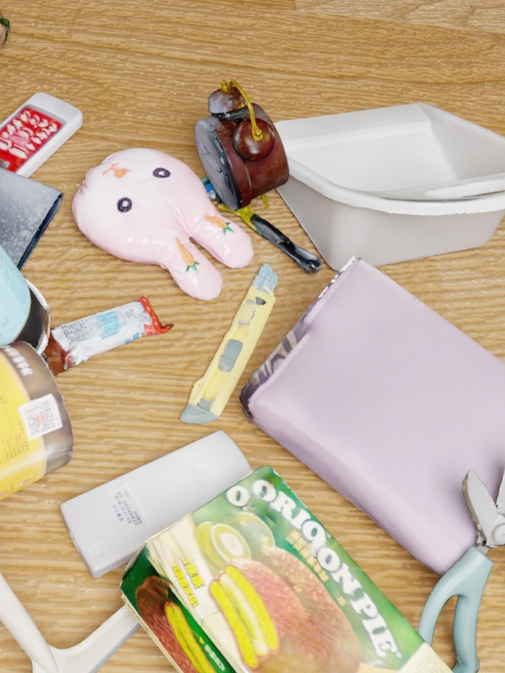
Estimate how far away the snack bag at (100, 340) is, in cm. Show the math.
Opposite edges: (44, 356), (156, 313)
Real size parallel to the image plane ≈ 9.5 cm
Size in the image = √((156 − 44)² + (356 − 313)²) = 120 px
Focal length ≈ 860 px
Distance = focal length × real size / size in the image = 860 × 9.5 / 120 = 68.1 cm
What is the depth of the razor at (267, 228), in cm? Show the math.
Opposite edges: (203, 184), (321, 269)
Real size parallel to the image plane ≈ 13.0 cm
Size in the image = √((321 − 203)² + (269 − 184)²) = 145 px
Distance = focal length × real size / size in the image = 860 × 13.0 / 145 = 77.1 cm
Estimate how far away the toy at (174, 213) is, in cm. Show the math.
Opposite edges: (86, 173), (249, 263)
Real size parallel to the image plane ≈ 16.1 cm
Size in the image = √((249 − 86)² + (263 − 173)²) = 186 px
Distance = focal length × real size / size in the image = 860 × 16.1 / 186 = 74.4 cm
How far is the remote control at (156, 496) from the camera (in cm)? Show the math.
Opposite edges: (74, 544), (244, 455)
Real size parallel to the image plane ≈ 13.5 cm
Size in the image = √((244 − 74)² + (544 − 455)²) = 192 px
Distance = focal length × real size / size in the image = 860 × 13.5 / 192 = 60.5 cm
